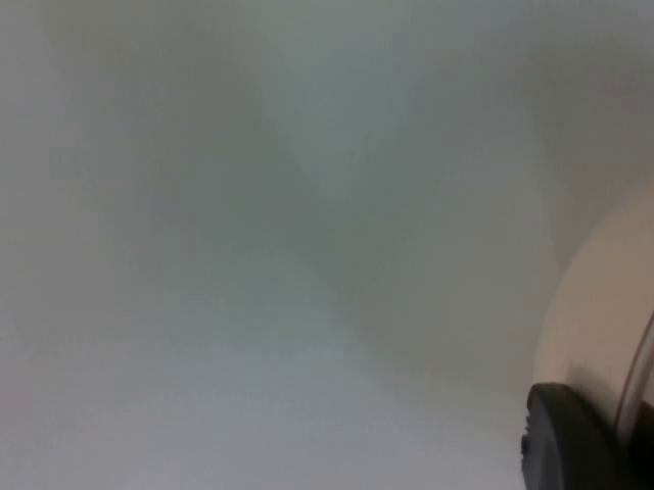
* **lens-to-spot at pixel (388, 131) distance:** 21.6 centimeters
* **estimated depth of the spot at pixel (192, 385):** 23.2 centimeters
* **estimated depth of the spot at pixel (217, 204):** 22.1 centimeters
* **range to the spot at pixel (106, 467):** 23.7 centimeters
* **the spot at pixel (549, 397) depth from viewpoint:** 10.9 centimeters
